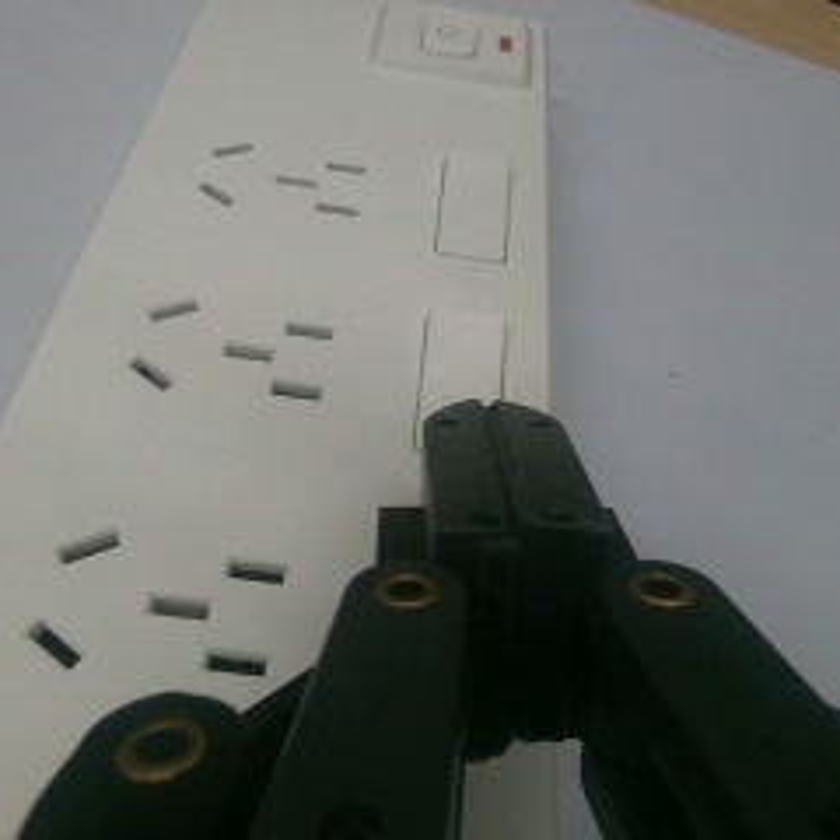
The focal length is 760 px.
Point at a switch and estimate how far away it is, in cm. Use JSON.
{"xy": [470, 236], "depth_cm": 14.7}
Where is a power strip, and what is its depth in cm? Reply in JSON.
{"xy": [306, 295], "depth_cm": 13.5}
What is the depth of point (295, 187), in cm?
15.0
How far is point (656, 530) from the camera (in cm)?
14.5
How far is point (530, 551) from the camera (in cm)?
7.4
